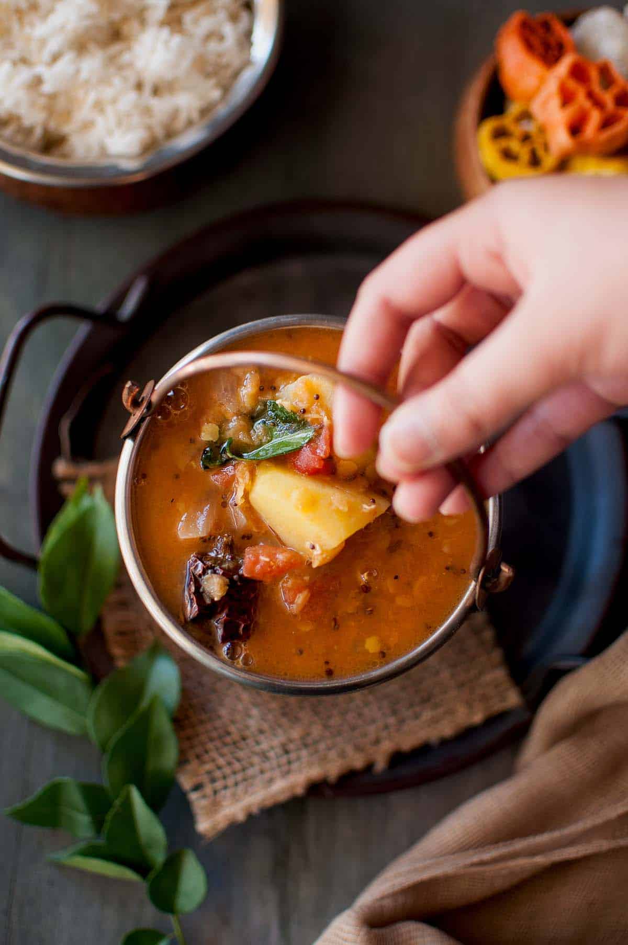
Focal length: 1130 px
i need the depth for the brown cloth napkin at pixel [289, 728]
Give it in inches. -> 18.0 in, roughly.
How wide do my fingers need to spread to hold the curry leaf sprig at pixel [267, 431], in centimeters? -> That'd be about 1.6 cm.
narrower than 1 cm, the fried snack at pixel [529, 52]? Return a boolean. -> false
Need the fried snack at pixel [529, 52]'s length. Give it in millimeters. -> Looks like 40 mm.
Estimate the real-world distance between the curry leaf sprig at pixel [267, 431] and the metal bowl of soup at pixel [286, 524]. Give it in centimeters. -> About 3.2 cm.
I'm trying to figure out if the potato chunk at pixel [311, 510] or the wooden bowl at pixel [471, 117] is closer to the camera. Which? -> The potato chunk, I think.
